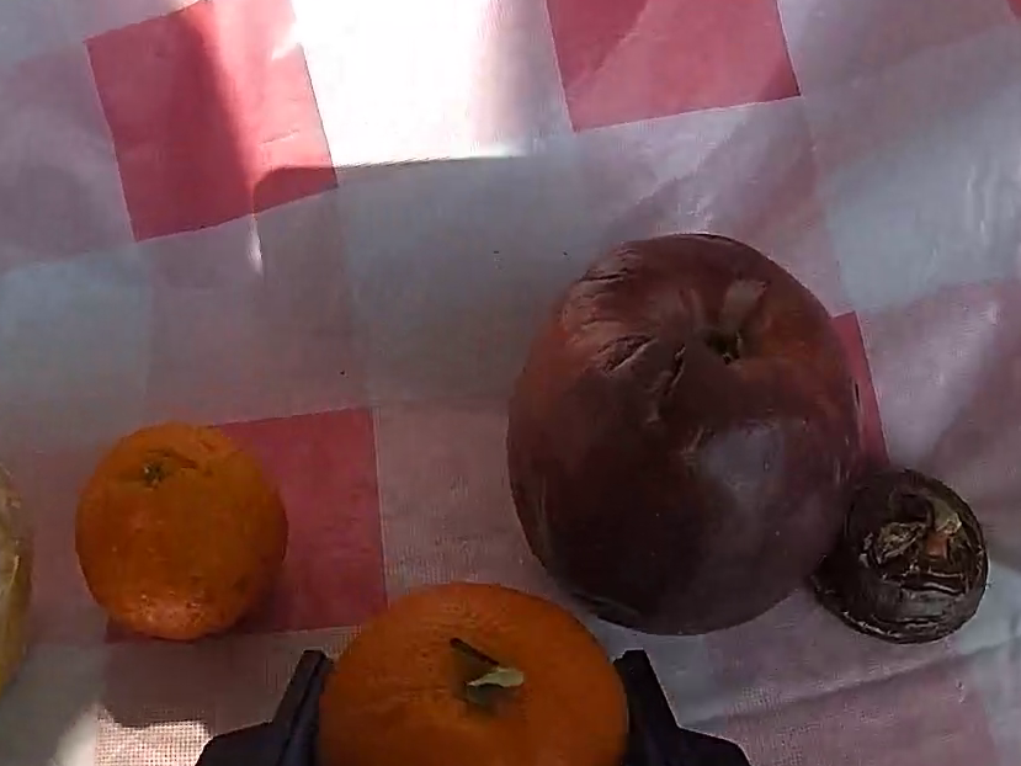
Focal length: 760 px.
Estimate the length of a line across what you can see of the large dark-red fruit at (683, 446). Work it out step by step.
Physical size ~ 6.4 cm
Endpoints: (679, 236), (687, 633)
Size in the image = sqrt((687 - 679)**2 + (633 - 236)**2) = 397 px
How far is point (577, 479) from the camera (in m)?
0.11
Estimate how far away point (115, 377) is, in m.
0.17
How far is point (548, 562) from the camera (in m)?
0.12
